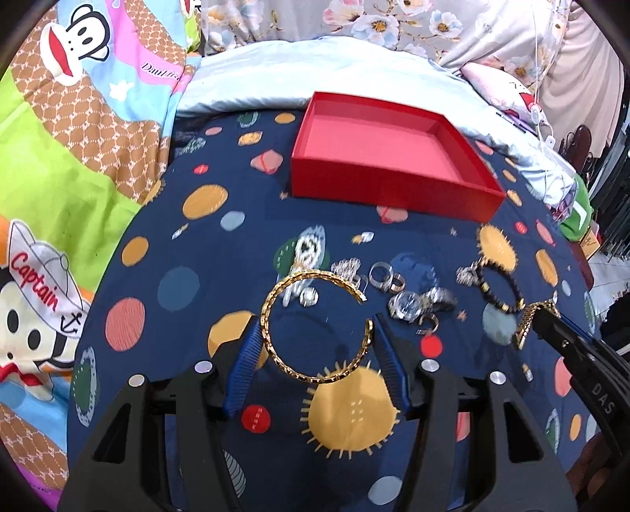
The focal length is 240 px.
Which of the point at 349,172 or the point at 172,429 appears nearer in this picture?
the point at 172,429

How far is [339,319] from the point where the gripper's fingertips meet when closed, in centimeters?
5.0

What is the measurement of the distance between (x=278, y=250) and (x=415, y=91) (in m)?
0.57

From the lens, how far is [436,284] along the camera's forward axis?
197 millimetres

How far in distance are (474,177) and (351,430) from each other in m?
0.33

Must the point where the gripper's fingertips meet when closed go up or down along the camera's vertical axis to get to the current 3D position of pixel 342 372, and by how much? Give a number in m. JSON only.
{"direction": "down", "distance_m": 0.024}

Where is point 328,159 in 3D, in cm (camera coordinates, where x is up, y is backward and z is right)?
(8.7, -20.6, 1.2)

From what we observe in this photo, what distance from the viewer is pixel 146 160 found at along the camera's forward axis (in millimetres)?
286

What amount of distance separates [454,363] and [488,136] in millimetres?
501

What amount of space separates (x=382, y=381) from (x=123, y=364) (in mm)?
200

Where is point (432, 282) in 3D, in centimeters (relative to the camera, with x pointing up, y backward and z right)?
(-2.3, -19.8, 10.5)

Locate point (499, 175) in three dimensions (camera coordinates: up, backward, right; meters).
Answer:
(0.151, -0.337, 0.345)

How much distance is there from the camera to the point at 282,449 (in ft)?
0.39

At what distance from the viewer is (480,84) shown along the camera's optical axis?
668 mm

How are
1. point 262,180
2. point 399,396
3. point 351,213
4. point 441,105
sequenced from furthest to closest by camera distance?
point 441,105 → point 262,180 → point 351,213 → point 399,396

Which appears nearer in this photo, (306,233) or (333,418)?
(333,418)

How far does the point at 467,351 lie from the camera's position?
16.1 centimetres

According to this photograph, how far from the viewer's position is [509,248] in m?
0.23

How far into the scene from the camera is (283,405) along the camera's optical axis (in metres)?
0.14

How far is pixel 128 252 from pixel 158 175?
0.551ft

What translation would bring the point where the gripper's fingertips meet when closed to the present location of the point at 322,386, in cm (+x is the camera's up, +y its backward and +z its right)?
(-5.2, -1.5, 0.5)

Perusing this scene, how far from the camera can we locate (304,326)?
0.559 feet

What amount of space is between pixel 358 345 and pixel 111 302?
0.721 ft

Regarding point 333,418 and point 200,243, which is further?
point 200,243

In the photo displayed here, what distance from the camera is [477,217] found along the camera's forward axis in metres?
0.24

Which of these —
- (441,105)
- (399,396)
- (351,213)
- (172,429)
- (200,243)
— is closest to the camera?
(399,396)

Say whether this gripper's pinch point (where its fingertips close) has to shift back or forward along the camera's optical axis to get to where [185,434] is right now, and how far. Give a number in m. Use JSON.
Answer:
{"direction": "back", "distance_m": 0.089}
